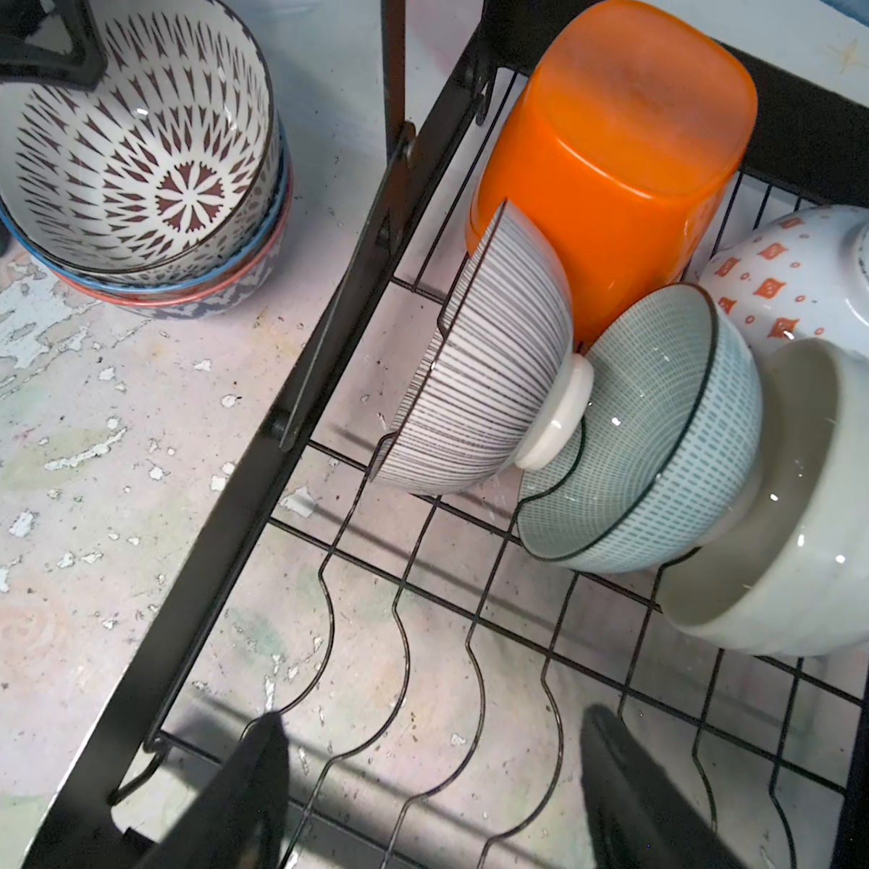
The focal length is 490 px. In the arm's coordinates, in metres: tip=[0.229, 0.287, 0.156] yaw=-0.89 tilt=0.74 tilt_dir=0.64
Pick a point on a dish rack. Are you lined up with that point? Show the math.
Dish rack: at (452, 644)
Where the gripper would land if it went straight down: (413, 655)
Offset right in the image ≈ 0.018 m
Offset up in the image ≈ 0.005 m
Image right, in the arm's axes = (cos(yaw), sin(yaw)) = (cos(-0.89), sin(-0.89)) = (0.629, -0.777)
Image up, in the arm's axes = (-sin(yaw), cos(yaw)) = (0.777, 0.629)
Move = offset right * image right + offset up * image up = 0.018 * (0.629, -0.777) + 0.005 * (0.777, 0.629) = (0.015, -0.011) m
Target = tip + move = (0.229, 0.287) + (0.015, -0.011) = (0.244, 0.276) m
Distance to move = sqrt(0.015^2 + (-0.011)^2) = 0.019 m
Lined up (within 0.02 m)? 0.019 < 0.02, so yes
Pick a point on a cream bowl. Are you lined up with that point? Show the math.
Cream bowl: at (838, 553)
Where the gripper would land if it went straight down: (413, 655)
Offset right in the image ≈ 0.121 m
Offset up in the image ≈ 0.035 m
Image right, in the arm's axes = (cos(yaw), sin(yaw)) = (cos(-0.89), sin(-0.89)) = (0.629, -0.777)
Image up, in the arm's axes = (-sin(yaw), cos(yaw)) = (0.777, 0.629)
Move = offset right * image right + offset up * image up = 0.121 * (0.629, -0.777) + 0.035 * (0.777, 0.629) = (0.103, -0.072) m
Target = tip + move = (0.229, 0.287) + (0.103, -0.072) = (0.332, 0.215) m
Distance to move = sqrt(0.103^2 + (-0.072)^2) = 0.126 m
Lined up (within 0.02 m)? 0.126 >= 0.02, so no
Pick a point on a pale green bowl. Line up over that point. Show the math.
Pale green bowl: at (670, 472)
Where the gripper would land if it went straight down: (413, 655)
Offset right in the image ≈ 0.073 m
Offset up in the image ≈ 0.057 m
Image right, in the arm's axes = (cos(yaw), sin(yaw)) = (cos(-0.89), sin(-0.89)) = (0.629, -0.777)
Image up, in the arm's axes = (-sin(yaw), cos(yaw)) = (0.777, 0.629)
Move = offset right * image right + offset up * image up = 0.073 * (0.629, -0.777) + 0.057 * (0.777, 0.629) = (0.090, -0.021) m
Target = tip + move = (0.229, 0.287) + (0.090, -0.021) = (0.319, 0.266) m
Distance to move = sqrt(0.090^2 + (-0.021)^2) = 0.092 m
Lined up to begin with (within 0.02 m)? 0.092 >= 0.02, so no
